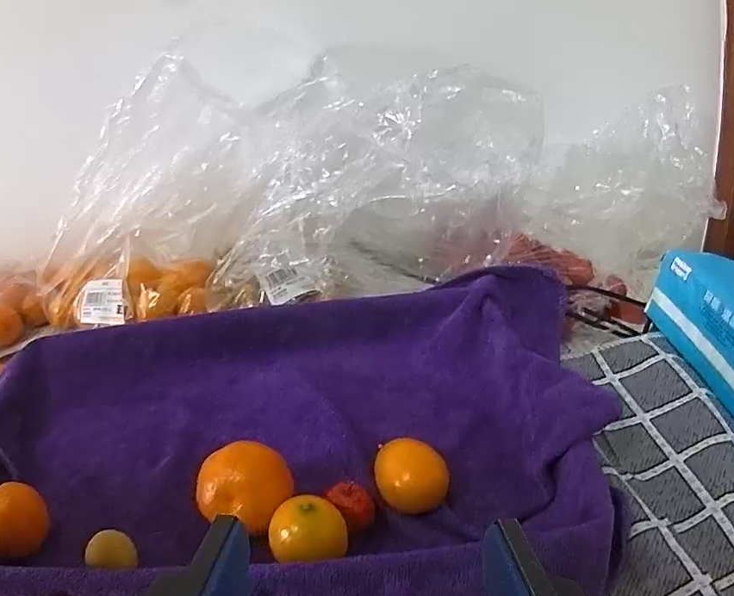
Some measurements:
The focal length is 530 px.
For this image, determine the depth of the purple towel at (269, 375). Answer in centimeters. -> About 32.8cm.
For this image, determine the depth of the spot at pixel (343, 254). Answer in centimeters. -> About 37.5cm.
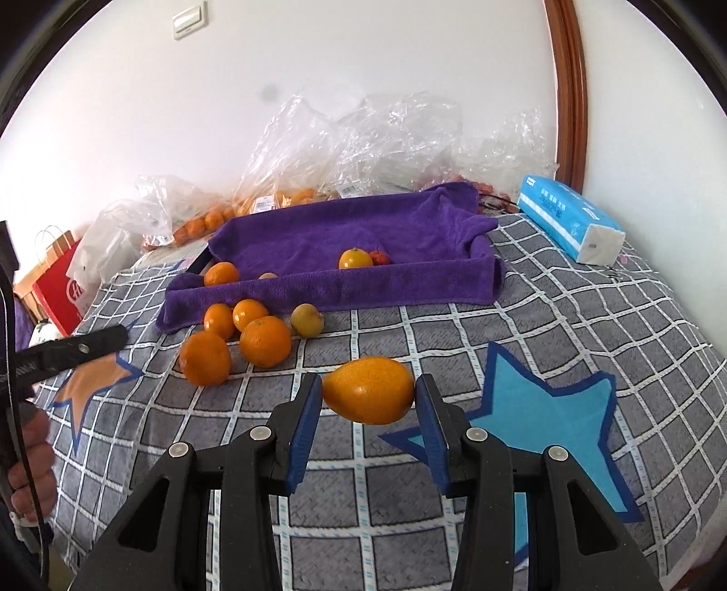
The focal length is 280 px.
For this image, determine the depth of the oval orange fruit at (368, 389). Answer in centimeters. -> About 10.5cm.
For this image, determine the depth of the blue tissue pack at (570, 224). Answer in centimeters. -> About 25.7cm.
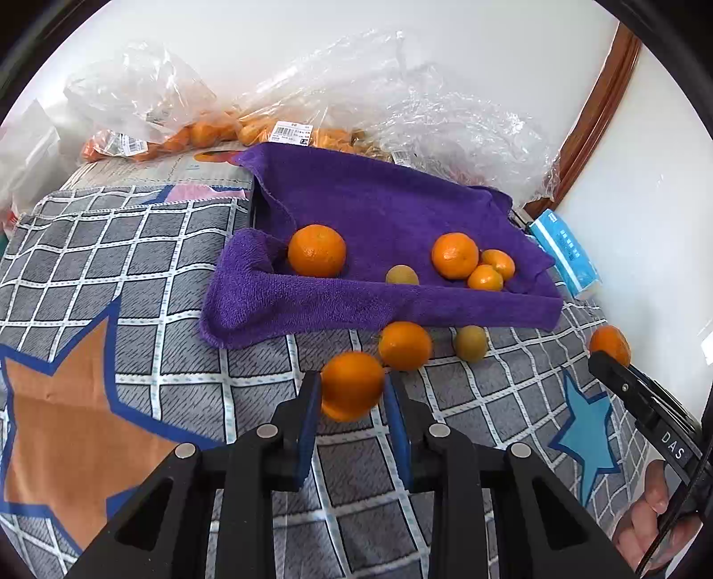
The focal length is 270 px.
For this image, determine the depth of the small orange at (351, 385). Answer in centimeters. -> About 11.6cm.
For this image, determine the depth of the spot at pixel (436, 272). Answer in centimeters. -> About 24.1cm.
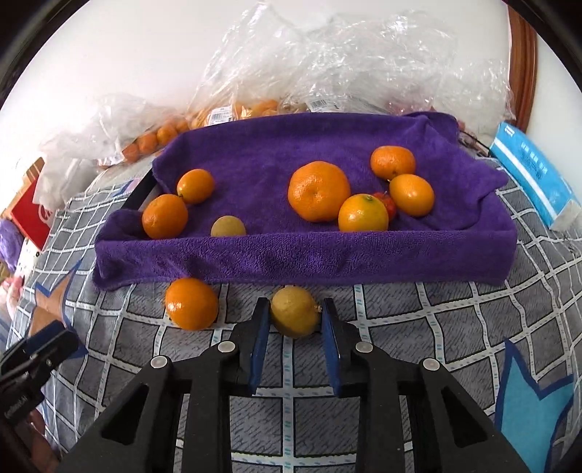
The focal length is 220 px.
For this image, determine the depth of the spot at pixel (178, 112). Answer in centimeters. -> About 34.1cm.
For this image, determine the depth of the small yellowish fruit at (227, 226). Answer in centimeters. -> About 14.2cm.
